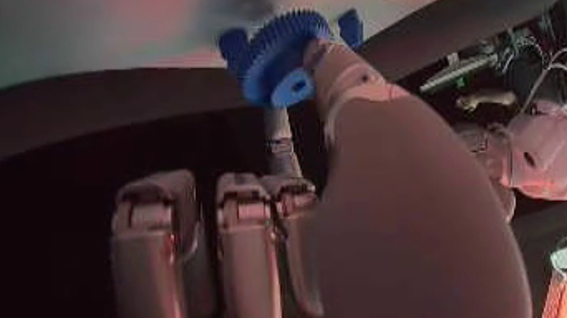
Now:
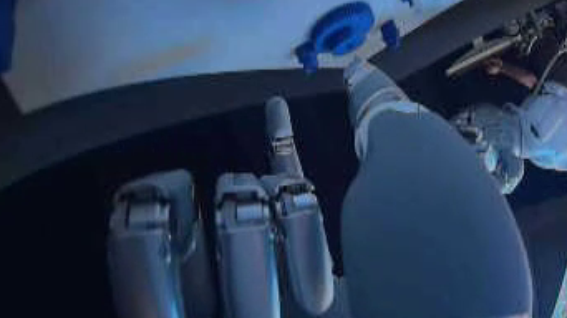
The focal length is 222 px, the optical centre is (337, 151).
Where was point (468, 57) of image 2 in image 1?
[441, 74]
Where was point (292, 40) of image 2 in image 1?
[206, 27]
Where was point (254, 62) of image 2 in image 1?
[159, 57]
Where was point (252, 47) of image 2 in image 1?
[149, 35]
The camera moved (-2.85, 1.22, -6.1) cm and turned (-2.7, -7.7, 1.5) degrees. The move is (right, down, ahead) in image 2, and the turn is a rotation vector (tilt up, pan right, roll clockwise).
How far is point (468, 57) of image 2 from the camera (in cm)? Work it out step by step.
In image 1: (441, 74)
Lens distortion: too large to triangulate
Depth ≈ 138.4 cm
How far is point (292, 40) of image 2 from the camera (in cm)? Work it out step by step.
In image 1: (206, 27)
Lens distortion: too large to triangulate
Depth ≈ 18.7 cm
